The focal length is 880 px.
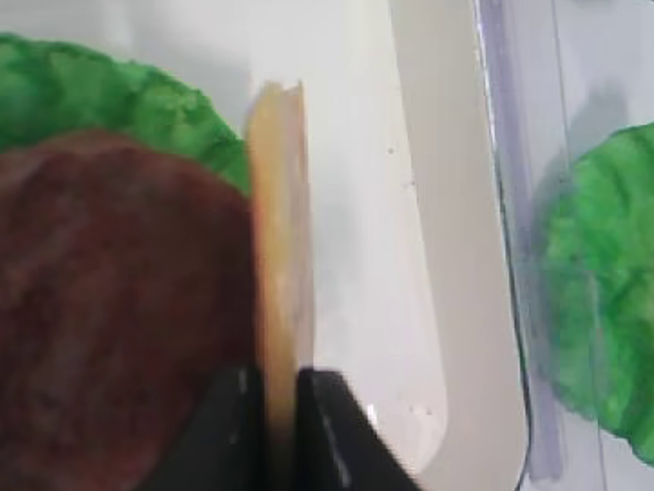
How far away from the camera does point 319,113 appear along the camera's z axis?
226 mm

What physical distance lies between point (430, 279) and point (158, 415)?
0.115 metres

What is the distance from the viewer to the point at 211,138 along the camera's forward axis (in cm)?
19.0

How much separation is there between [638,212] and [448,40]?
0.255ft

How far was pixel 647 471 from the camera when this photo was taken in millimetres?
317

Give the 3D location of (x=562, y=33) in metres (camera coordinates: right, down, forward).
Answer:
(0.069, -0.063, 0.264)

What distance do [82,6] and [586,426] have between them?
0.186 m

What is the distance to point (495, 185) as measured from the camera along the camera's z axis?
0.237m

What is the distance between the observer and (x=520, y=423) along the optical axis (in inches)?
10.10

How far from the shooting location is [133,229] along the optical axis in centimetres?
16.0

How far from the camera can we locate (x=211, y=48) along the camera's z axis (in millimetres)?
208

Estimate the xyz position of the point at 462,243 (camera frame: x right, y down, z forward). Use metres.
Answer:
(0.037, -0.001, 0.248)

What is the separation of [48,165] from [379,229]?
108 millimetres

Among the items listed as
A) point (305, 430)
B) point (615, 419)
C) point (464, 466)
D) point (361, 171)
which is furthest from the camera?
point (615, 419)

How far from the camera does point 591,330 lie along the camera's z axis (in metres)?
0.263

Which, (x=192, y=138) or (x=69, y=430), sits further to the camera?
(x=192, y=138)

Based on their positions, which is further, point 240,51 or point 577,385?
point 577,385

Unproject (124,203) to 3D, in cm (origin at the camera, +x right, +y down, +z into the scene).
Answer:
(-3.7, -0.8, 16.0)

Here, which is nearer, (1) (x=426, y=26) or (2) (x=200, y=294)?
(2) (x=200, y=294)

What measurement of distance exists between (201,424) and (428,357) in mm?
169

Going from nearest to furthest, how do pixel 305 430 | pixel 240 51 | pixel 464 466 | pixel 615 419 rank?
pixel 305 430 → pixel 240 51 → pixel 464 466 → pixel 615 419

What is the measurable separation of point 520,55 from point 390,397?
10.2 centimetres

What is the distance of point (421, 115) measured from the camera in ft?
0.781
